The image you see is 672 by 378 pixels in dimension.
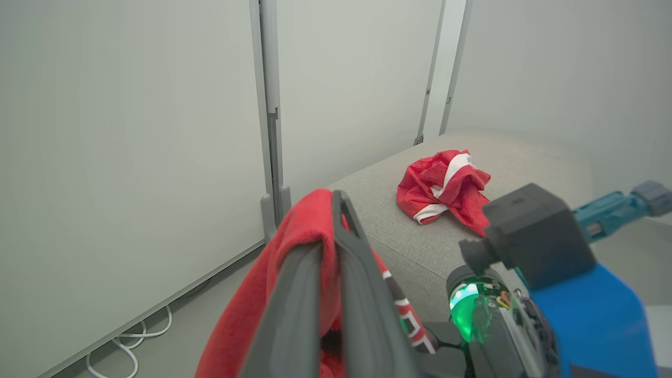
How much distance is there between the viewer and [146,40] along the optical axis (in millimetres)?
457

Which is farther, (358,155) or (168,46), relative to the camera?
(358,155)

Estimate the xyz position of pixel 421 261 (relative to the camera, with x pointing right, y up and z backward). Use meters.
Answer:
(0.142, -0.135, -0.425)

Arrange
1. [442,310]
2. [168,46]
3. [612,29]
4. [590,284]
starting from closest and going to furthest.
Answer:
[590,284] → [442,310] → [168,46] → [612,29]

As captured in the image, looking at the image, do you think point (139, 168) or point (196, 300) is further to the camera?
point (196, 300)

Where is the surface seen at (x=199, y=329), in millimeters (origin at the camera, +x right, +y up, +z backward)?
(-357, -388, -653)

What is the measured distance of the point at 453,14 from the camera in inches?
46.65

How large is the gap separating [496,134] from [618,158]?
446 mm

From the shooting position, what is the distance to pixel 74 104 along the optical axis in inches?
15.95

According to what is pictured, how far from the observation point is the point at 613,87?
900 mm

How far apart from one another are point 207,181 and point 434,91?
1212 millimetres

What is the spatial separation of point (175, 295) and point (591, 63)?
1601mm

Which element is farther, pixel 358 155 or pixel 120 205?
pixel 358 155

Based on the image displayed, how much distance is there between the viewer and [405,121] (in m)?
1.344

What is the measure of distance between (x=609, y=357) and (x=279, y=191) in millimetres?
827

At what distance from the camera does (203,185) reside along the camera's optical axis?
635 mm

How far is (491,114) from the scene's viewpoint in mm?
1220

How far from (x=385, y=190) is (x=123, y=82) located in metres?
0.559

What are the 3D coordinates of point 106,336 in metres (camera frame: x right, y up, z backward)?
(-0.518, -0.353, -0.548)

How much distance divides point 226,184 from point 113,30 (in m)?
0.388

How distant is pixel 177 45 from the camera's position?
501 millimetres

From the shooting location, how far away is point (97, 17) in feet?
1.295

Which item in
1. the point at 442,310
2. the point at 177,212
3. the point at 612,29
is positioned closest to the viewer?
the point at 442,310
